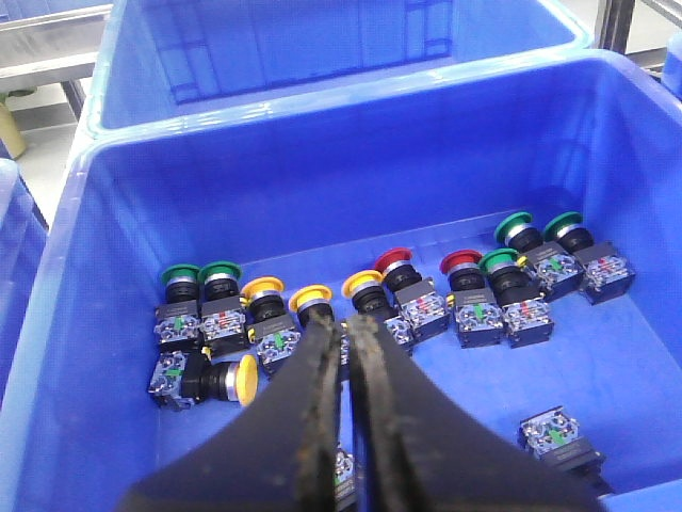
Operator: How far off is point 59,447 from whoever took this picture in cm? Tell me briefly.
Robot: That's 26.1 cm.
Operator: How far off is point 635,226 from whoever took this picture in cm? Tell me briefly.
Robot: That's 41.5 cm.
Operator: How far off is point 449,22 from whoever took this picture in cm? Tell me briefly.
Robot: That's 68.0 cm.
Operator: How far off is point 264,111 from whoever took this picture in cm? Tell me briefly.
Robot: That's 39.9 cm.
Operator: How far off is point 613,134 from whoever took this picture in cm? Tell me briefly.
Robot: That's 41.9 cm.
